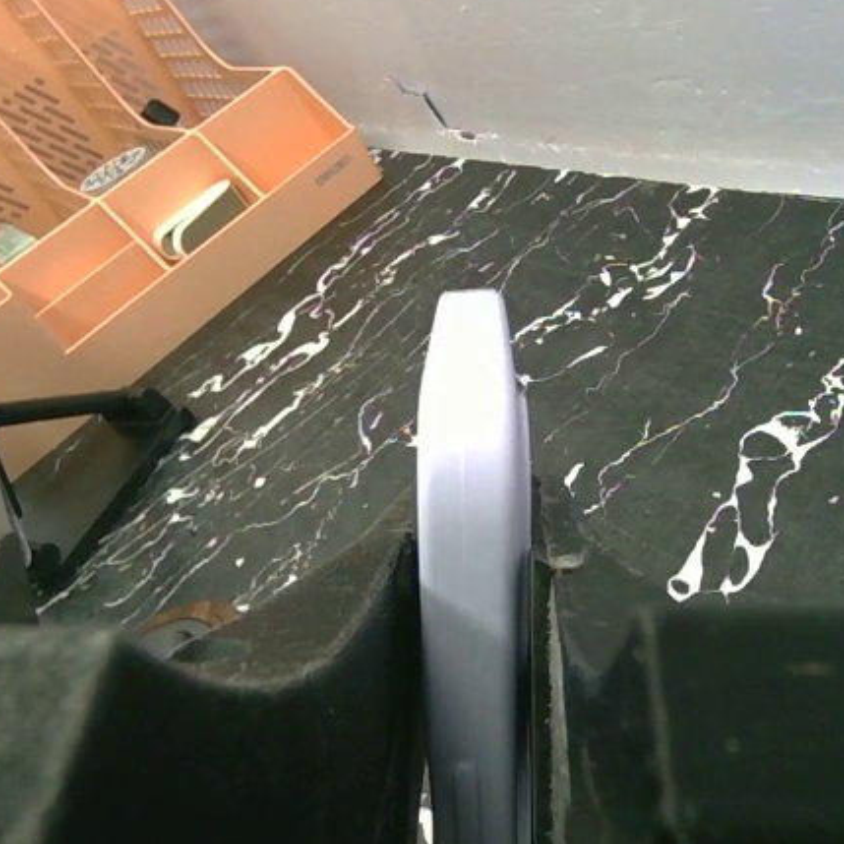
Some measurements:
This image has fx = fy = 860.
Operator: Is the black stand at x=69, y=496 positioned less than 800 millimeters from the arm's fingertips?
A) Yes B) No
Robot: A) Yes
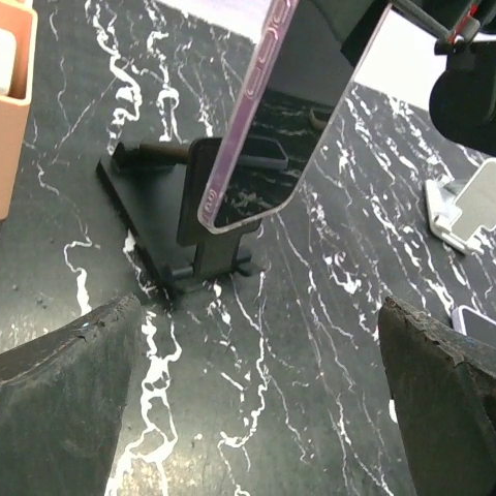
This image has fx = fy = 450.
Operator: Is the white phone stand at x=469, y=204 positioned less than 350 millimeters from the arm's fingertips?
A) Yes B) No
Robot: B) No
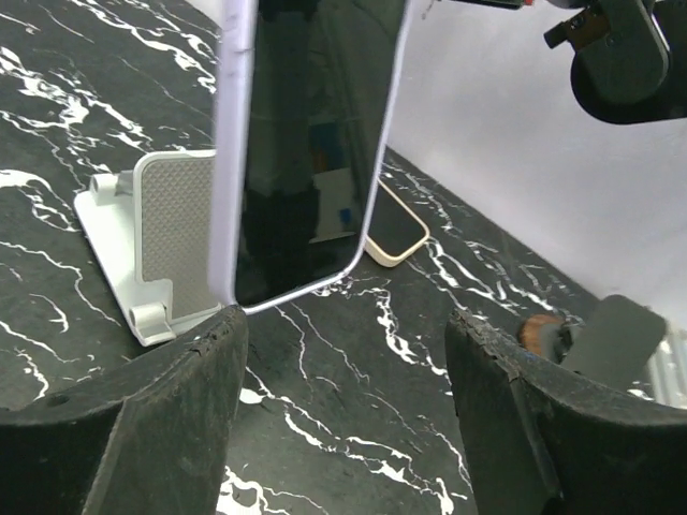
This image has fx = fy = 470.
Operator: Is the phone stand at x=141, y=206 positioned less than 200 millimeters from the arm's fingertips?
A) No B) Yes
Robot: B) Yes
